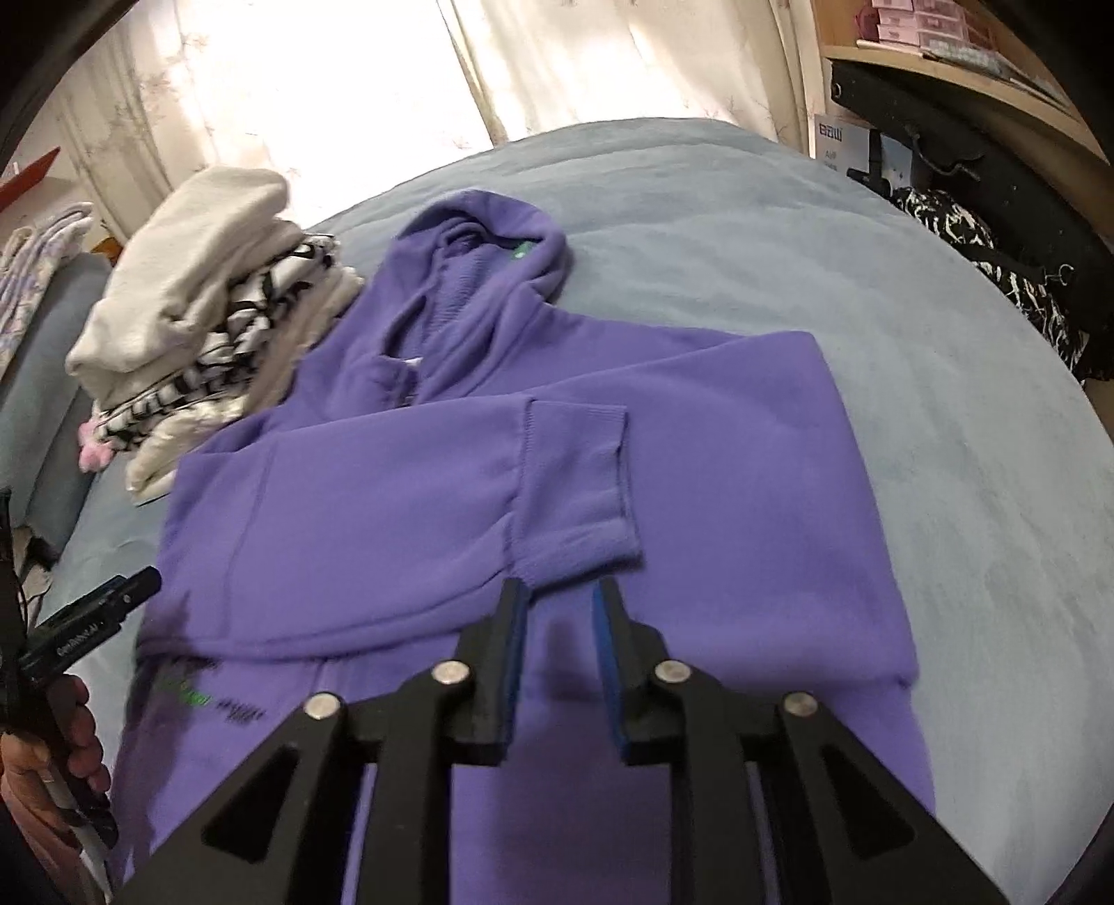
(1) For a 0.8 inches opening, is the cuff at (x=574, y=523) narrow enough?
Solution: no
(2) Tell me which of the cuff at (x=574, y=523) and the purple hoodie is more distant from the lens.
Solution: the purple hoodie
